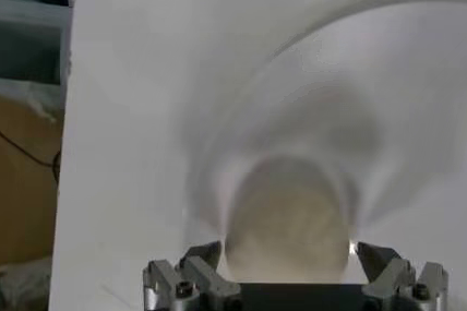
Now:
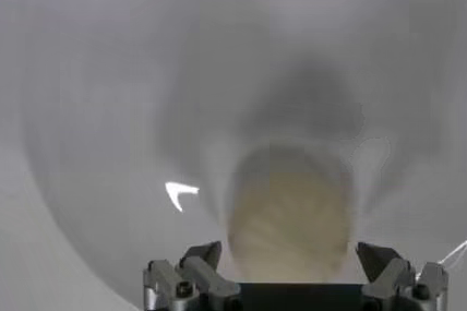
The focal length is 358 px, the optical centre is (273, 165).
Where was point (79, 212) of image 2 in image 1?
out of view
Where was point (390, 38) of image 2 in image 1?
out of view
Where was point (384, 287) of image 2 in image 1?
on the gripper
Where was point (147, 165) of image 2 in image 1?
hidden
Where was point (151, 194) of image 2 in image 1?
out of view
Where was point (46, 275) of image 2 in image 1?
out of view
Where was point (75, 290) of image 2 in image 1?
out of view
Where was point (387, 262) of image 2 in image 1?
on the gripper
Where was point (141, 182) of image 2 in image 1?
out of view
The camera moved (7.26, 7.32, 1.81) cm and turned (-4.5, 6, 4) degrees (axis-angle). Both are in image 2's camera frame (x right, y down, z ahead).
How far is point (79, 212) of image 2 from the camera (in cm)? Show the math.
Same point in image 1: out of view, so can't triangulate
Depth by eye ≈ 24.1 cm
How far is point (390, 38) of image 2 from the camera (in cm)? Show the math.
Same point in image 1: out of view, so can't triangulate
Depth by eye ≈ 23.7 cm
